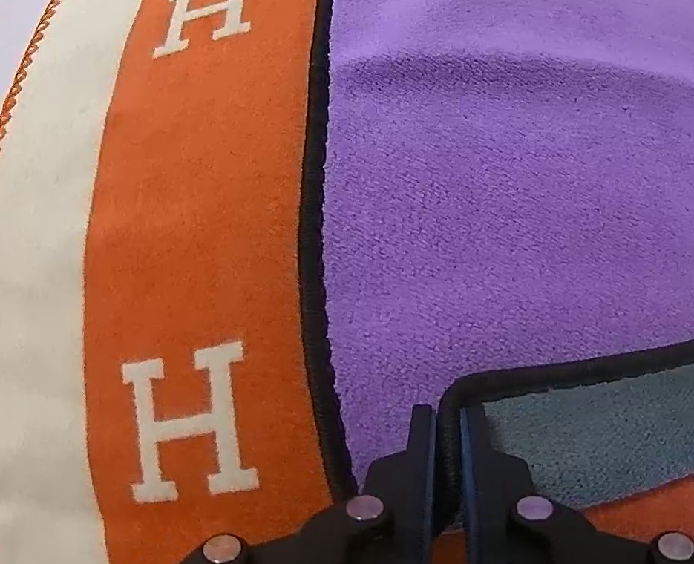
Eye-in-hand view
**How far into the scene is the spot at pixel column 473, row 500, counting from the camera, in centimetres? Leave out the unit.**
8.1

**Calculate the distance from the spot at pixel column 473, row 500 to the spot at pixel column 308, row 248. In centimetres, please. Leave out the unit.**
8.8

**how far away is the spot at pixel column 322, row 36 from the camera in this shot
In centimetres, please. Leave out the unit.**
16.2

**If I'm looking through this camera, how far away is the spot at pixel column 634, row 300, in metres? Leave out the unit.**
0.129

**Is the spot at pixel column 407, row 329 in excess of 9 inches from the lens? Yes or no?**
no

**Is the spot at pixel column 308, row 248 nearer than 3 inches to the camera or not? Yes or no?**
no

